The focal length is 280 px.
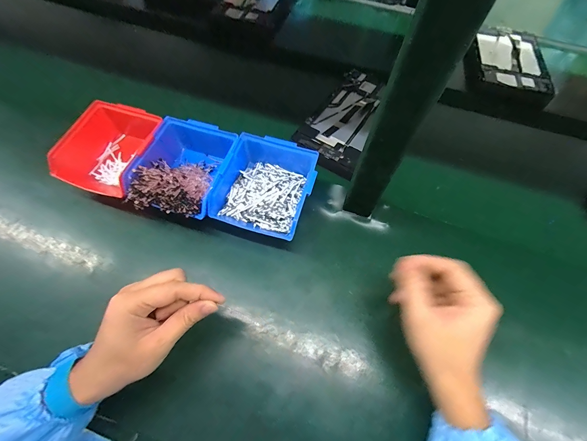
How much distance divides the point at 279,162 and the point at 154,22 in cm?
63.4

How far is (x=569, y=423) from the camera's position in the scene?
316 mm

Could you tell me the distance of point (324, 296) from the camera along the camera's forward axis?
1.205ft

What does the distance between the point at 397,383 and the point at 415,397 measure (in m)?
0.021

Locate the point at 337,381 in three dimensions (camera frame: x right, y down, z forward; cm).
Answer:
(5.2, 18.7, 32.1)

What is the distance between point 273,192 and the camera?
16.37 inches

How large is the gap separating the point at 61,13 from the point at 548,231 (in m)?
1.061

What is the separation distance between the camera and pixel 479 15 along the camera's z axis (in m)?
0.184

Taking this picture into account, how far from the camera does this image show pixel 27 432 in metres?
0.226

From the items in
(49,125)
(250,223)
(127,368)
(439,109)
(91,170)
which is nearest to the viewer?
(127,368)

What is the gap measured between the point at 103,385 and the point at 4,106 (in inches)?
30.62

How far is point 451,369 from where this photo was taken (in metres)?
0.250

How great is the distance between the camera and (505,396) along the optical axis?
0.326m

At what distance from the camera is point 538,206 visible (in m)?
0.463

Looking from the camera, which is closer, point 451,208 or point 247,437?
point 247,437

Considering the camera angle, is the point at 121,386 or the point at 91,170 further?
the point at 91,170

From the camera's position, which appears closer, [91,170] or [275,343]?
[275,343]

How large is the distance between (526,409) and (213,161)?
53.3 cm

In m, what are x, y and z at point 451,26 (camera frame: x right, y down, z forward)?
(0.110, -0.134, 0.191)

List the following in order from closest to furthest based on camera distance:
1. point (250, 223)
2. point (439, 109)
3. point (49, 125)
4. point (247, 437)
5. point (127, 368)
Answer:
1. point (127, 368)
2. point (247, 437)
3. point (250, 223)
4. point (439, 109)
5. point (49, 125)

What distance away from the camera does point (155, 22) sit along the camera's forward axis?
2.442ft

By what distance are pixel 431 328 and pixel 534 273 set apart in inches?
10.47

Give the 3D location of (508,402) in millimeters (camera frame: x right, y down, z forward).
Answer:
(251, 213, 321)
